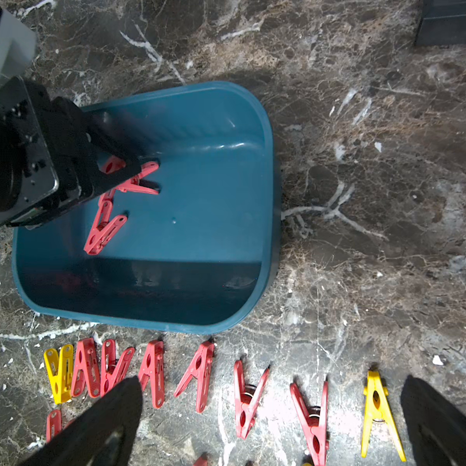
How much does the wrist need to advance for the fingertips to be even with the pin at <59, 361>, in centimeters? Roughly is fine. Around 13 cm to go.
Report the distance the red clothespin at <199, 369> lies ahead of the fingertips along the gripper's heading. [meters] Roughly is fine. About 0.10 m, forward only.
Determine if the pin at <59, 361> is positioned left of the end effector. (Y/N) Y
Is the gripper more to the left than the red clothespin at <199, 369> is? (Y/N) N
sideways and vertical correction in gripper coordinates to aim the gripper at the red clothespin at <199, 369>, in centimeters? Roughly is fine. It's 6 cm left and 11 cm down.
